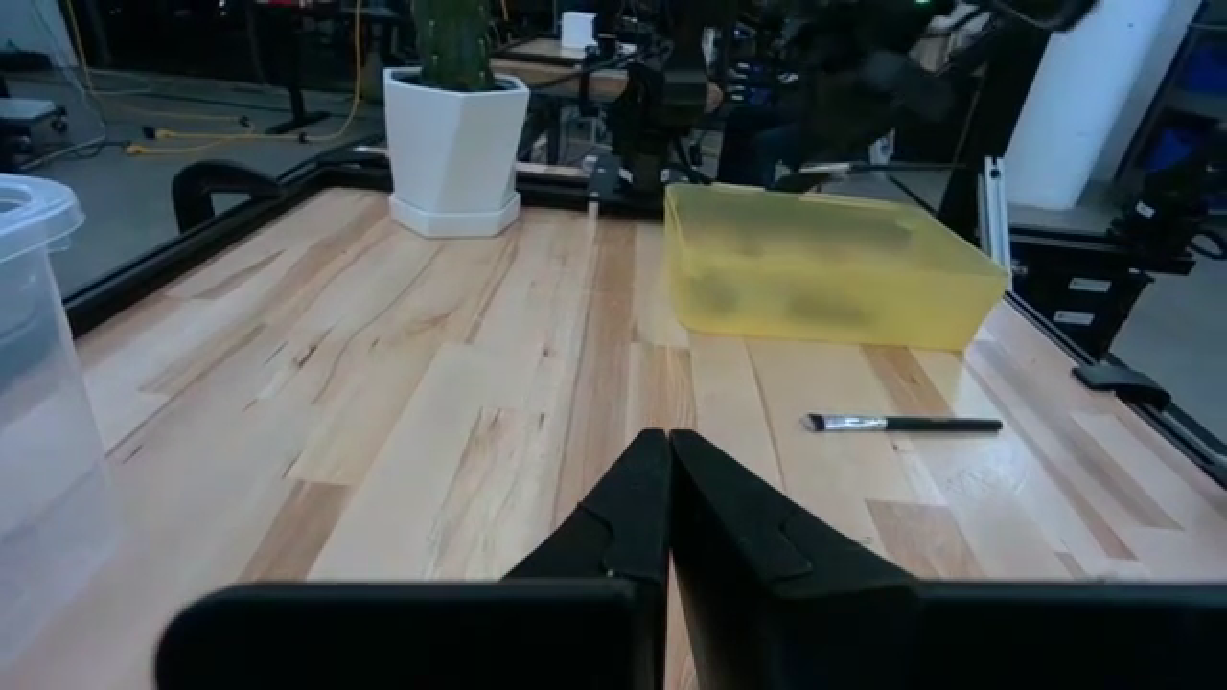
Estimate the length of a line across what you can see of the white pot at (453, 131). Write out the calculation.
True size ≈ 13.4 cm
Edge pixels: (456, 92), (456, 236)
Size in pixels = 236 − 92 = 144 px
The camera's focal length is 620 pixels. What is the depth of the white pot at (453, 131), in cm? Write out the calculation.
Distance from the camera = focal length × true size ÷ size in pixels = 620 × 13.4 ÷ 144 = 57.7 cm
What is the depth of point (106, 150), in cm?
356.8
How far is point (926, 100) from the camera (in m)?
0.388
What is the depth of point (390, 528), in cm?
29.0
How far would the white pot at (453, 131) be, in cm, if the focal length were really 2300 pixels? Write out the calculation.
Distance from the camera = focal length × true size ÷ size in pixels = 2300 × 13.4 ÷ 144 = 214.0 cm
